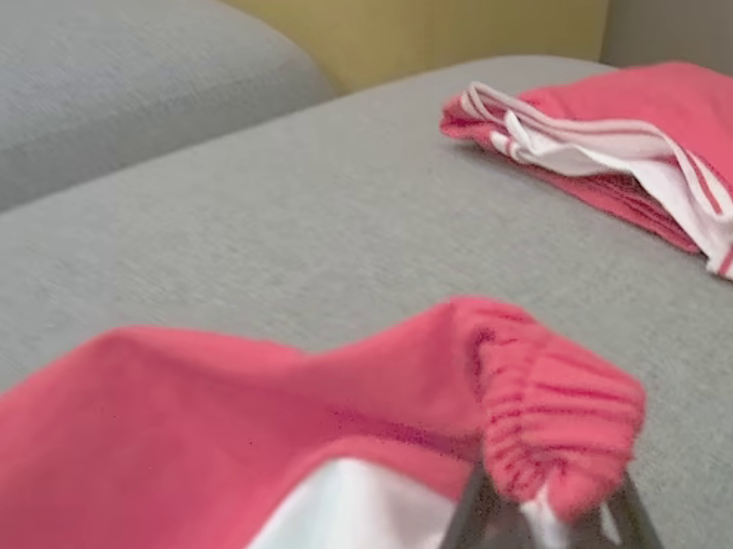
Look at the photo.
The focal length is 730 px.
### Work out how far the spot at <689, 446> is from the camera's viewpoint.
20.6 cm

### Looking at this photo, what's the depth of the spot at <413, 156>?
38.5 cm

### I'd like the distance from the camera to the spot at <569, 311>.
26.3 cm

